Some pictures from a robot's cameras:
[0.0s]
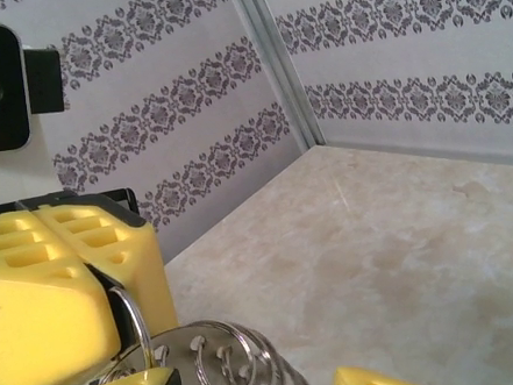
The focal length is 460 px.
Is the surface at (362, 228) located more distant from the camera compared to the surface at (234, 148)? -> No
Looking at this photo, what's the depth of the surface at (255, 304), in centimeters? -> About 56.9 centimeters
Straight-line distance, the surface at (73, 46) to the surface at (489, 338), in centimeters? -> About 65.8 centimeters
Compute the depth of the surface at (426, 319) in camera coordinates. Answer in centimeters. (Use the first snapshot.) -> About 43.4 centimeters
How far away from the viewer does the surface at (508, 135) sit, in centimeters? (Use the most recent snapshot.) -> About 59.7 centimeters
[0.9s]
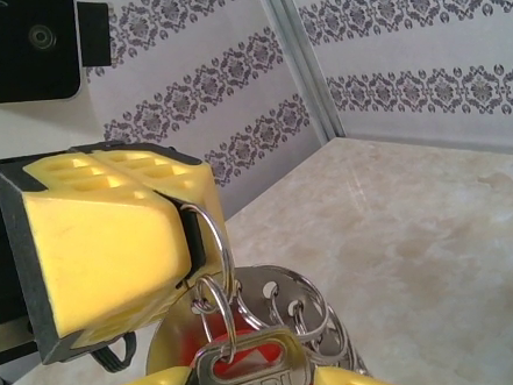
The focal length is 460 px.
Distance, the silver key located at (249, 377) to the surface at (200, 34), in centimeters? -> About 74.0 centimeters
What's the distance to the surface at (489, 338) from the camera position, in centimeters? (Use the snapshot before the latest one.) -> About 38.7 centimeters
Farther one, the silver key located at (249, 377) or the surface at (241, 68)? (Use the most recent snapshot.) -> The surface at (241, 68)
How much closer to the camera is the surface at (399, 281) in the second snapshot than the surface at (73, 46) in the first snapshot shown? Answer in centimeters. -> 19.7 centimeters
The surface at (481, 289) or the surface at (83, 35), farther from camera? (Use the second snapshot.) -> The surface at (481, 289)
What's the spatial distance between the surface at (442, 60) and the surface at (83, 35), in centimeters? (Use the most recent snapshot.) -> About 59.4 centimeters
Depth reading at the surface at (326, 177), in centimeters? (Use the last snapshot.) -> About 77.3 centimeters
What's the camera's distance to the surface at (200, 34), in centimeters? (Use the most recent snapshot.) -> About 77.7 centimeters
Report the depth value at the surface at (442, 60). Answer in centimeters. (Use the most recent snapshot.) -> About 64.8 centimeters
